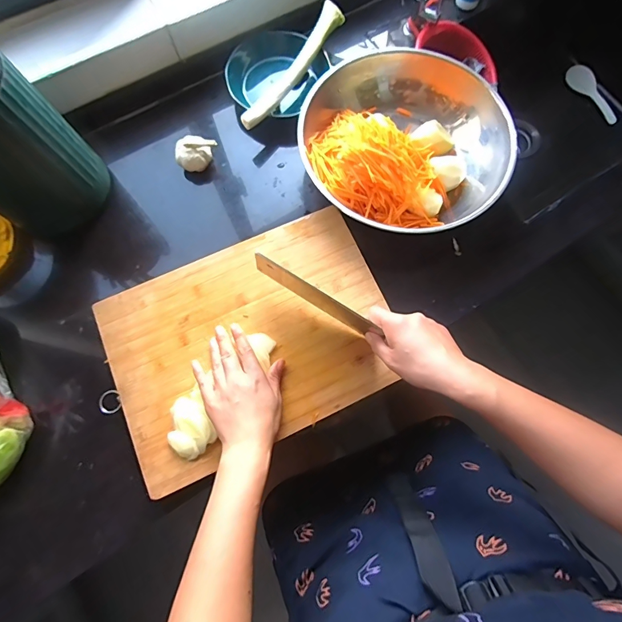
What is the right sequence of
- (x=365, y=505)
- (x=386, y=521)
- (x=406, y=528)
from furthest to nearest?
(x=365, y=505)
(x=386, y=521)
(x=406, y=528)

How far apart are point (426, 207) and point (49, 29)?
0.621 metres

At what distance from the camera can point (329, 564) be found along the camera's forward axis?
47.6cm

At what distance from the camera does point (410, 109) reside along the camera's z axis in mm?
610

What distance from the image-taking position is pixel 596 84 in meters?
0.856

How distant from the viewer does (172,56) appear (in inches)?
23.91

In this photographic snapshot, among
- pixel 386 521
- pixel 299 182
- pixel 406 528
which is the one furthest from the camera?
pixel 299 182

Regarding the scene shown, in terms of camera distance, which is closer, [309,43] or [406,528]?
[406,528]

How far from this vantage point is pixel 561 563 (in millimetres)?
367

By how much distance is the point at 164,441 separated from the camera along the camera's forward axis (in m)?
0.481

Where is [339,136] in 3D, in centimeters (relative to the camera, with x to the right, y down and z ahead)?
(4.3, -25.7, 54.8)

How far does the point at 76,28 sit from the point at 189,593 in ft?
2.465

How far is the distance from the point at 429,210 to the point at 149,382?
455 millimetres

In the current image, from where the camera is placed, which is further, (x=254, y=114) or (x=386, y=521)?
(x=254, y=114)

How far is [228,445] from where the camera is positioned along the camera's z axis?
0.424 m

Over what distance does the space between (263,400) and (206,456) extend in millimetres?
110

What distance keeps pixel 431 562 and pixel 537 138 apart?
90.9cm

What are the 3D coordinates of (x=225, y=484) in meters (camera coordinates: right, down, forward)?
(-0.087, 0.176, 0.392)

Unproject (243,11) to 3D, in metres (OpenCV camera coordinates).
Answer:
(-0.110, -0.492, 0.616)

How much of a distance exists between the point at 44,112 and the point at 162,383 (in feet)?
1.181

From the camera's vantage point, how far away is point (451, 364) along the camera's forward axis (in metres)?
0.379

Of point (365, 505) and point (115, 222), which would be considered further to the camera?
point (115, 222)

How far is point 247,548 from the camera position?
36.3 cm
